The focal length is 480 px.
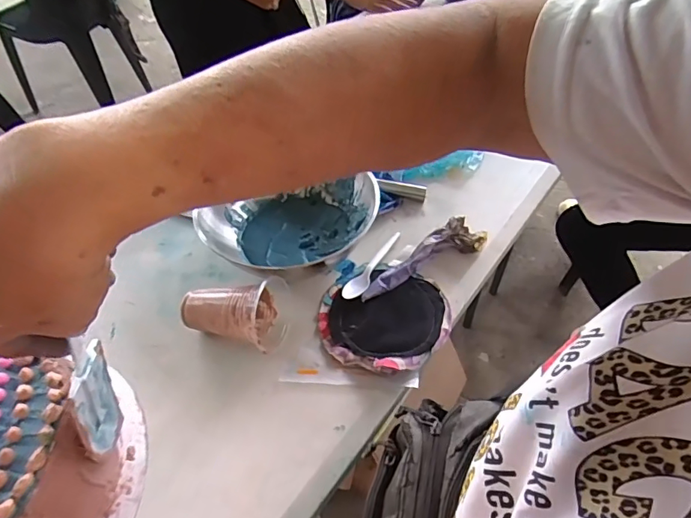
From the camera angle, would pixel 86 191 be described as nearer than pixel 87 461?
Yes

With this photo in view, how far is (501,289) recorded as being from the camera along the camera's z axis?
1.581 metres

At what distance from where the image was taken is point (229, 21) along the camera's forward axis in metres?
1.264

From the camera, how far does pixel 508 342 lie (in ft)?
4.665

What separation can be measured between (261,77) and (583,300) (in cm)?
152.8

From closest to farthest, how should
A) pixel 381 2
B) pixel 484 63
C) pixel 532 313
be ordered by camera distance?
pixel 484 63
pixel 381 2
pixel 532 313

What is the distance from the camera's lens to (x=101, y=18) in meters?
2.104

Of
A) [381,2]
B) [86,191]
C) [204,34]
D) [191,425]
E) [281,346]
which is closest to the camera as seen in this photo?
[86,191]

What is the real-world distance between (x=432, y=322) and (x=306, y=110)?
0.449 m

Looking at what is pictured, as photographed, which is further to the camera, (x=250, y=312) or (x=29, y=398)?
(x=250, y=312)

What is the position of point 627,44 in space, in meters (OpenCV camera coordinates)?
(0.115, -0.087, 0.192)

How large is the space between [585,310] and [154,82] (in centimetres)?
229.5

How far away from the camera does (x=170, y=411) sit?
0.567 meters

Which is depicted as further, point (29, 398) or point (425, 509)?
point (425, 509)

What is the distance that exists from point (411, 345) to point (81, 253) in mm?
463

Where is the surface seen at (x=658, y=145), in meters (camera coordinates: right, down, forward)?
(0.133, -0.048, 0.199)

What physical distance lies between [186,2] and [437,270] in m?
0.995

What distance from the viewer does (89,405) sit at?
29.7cm

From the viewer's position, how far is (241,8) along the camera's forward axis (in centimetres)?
122.0

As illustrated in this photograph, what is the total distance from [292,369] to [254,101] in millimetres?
445

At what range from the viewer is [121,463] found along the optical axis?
1.158ft

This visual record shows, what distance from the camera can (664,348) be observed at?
19.5 centimetres

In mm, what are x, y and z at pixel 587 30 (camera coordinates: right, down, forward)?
(103, -97, 201)
